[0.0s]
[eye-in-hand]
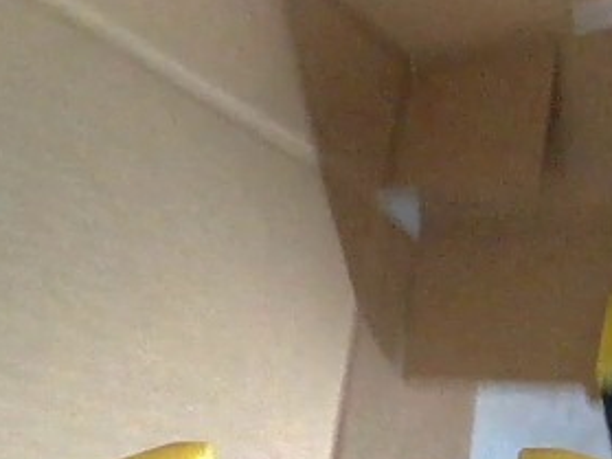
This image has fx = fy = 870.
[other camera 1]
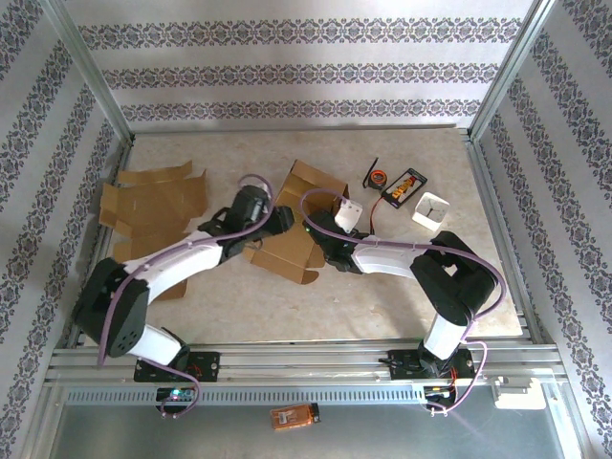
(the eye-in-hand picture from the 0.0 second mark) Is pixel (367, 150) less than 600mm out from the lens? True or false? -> true
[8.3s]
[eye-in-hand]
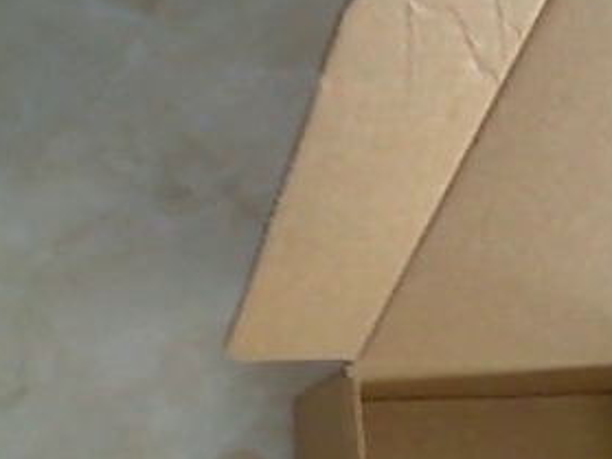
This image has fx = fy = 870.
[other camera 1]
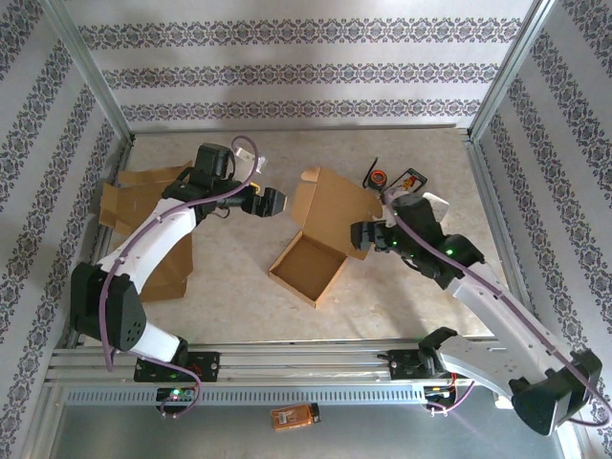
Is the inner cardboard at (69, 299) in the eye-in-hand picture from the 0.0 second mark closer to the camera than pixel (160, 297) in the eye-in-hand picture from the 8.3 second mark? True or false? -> true
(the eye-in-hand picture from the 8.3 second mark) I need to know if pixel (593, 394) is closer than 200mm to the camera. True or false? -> false
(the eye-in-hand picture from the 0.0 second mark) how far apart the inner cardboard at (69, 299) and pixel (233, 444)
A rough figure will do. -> 56mm
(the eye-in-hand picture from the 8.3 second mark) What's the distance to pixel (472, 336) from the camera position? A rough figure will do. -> 265mm
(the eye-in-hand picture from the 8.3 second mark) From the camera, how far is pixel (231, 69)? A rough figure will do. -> 340mm
